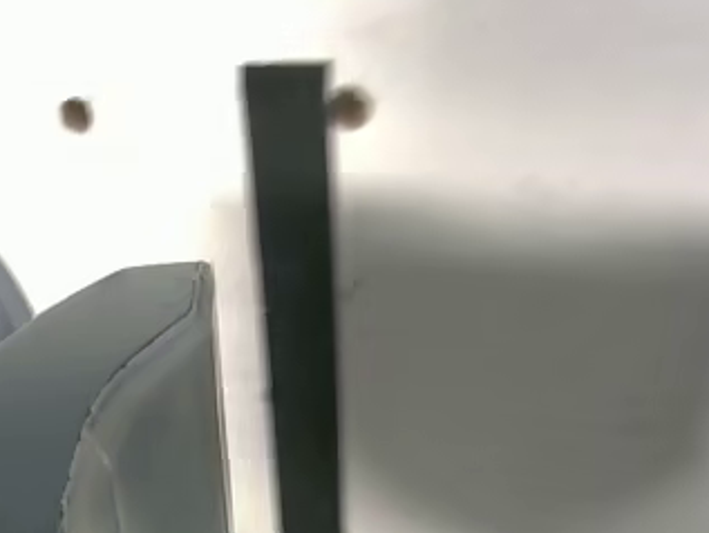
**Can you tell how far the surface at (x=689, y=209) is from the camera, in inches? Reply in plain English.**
Measured from the camera, the surface at (x=689, y=209) is 7.6 inches away.

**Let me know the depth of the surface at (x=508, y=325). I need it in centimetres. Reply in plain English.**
In this image, the depth of the surface at (x=508, y=325) is roughly 21.1 centimetres.

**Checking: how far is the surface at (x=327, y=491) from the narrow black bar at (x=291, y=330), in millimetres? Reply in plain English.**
The estimated distance from the narrow black bar at (x=291, y=330) to the surface at (x=327, y=491) is 52 millimetres.

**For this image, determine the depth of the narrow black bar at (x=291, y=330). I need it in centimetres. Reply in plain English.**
The z-distance from the camera to the narrow black bar at (x=291, y=330) is 22.1 centimetres.

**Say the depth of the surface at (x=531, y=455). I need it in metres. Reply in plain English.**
From where the picture was taken, the surface at (x=531, y=455) is about 0.227 metres away.

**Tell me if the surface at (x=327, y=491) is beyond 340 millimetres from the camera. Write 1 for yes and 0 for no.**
0

